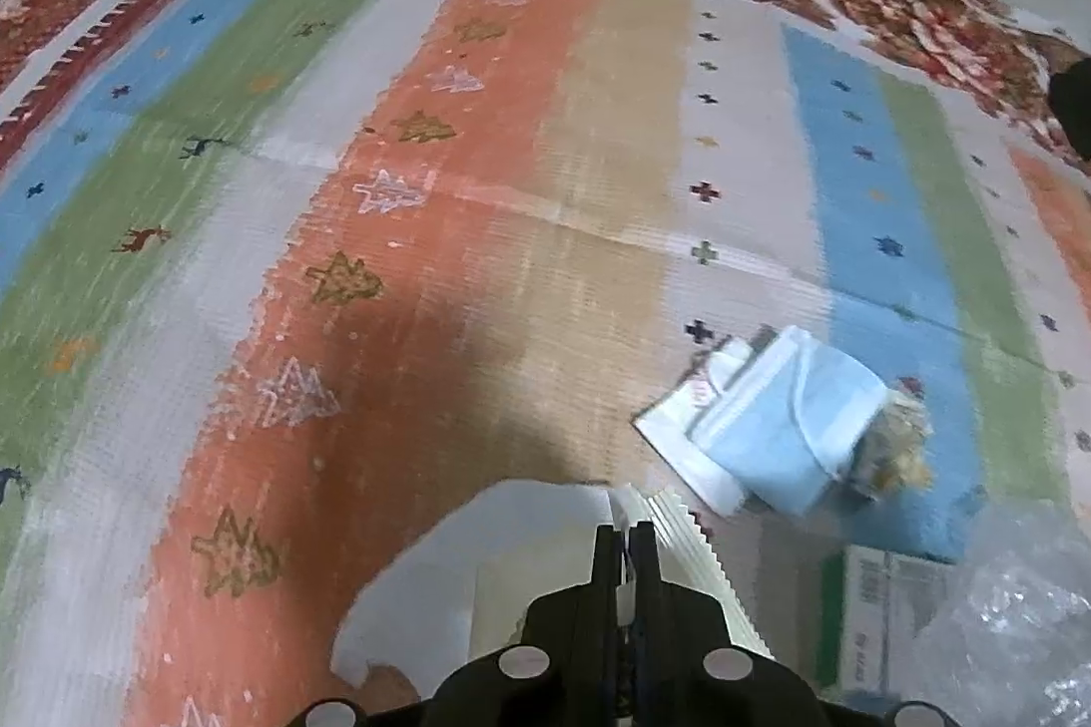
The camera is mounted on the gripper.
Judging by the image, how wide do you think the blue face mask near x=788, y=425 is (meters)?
About 0.071 meters.

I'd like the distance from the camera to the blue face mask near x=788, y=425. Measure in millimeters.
Close to 292 millimeters.

